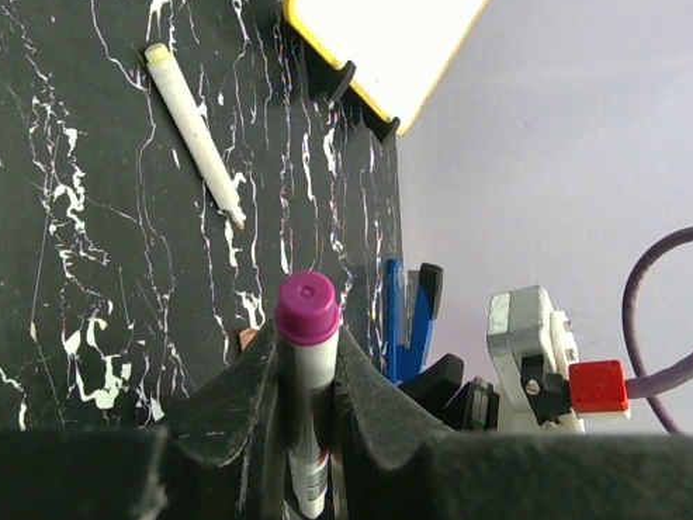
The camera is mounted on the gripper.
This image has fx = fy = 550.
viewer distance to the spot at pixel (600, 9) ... 64.1 centimetres
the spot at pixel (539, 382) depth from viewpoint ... 21.5 centimetres
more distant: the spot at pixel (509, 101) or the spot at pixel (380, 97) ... the spot at pixel (509, 101)
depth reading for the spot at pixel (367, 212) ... 57.9 centimetres
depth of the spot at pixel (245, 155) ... 34.1 centimetres
